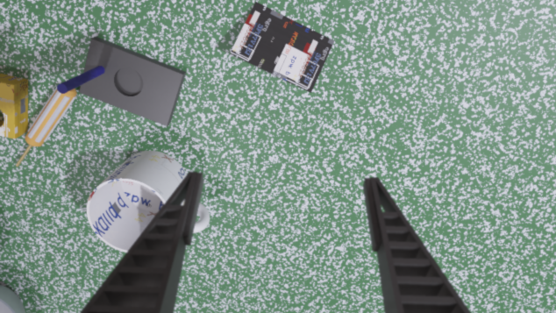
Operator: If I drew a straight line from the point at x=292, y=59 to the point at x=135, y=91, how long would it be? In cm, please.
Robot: 16
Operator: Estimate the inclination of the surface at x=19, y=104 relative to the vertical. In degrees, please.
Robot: 0
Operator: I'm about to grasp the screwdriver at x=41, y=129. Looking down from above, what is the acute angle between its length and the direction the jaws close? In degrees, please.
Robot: 51
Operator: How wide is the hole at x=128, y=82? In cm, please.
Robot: 3
